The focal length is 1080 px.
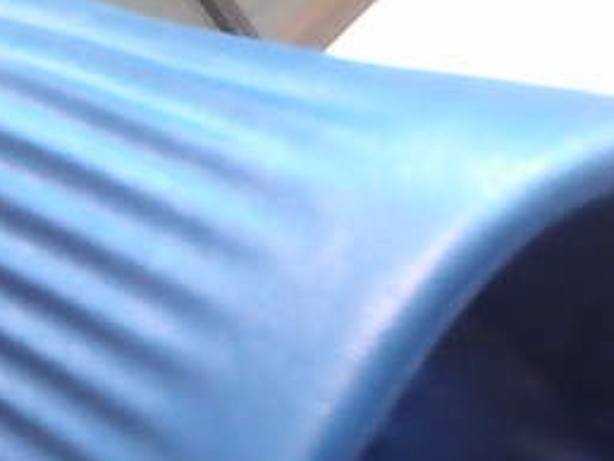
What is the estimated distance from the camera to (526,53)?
0.689 meters

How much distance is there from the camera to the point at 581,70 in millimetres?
625

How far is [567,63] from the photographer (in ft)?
2.113

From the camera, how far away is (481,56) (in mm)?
728

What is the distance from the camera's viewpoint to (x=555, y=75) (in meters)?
0.638

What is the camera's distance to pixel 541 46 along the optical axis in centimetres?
68.7

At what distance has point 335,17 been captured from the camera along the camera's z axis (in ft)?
11.669

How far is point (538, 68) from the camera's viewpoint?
0.660m
